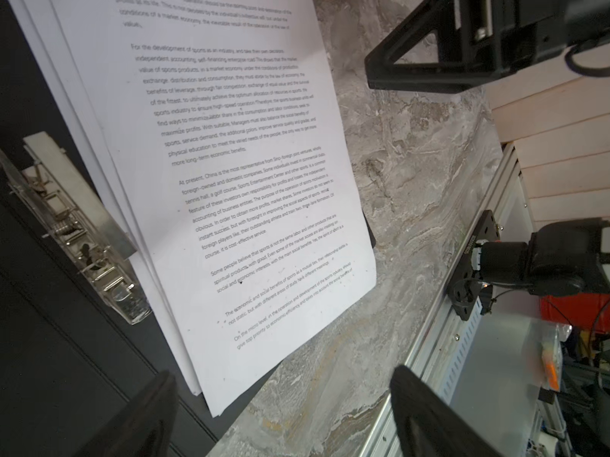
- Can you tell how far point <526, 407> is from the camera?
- Its depth is about 60.2 cm.
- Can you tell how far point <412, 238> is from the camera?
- Its depth is about 35.5 cm.
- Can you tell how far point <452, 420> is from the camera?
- Its depth is about 6.9 cm.
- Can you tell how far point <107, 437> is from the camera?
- Its depth is about 5.9 cm.
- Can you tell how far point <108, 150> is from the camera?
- Its depth is about 14.8 cm.
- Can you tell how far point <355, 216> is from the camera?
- Its depth is about 28.5 cm.
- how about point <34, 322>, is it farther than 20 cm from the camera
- no
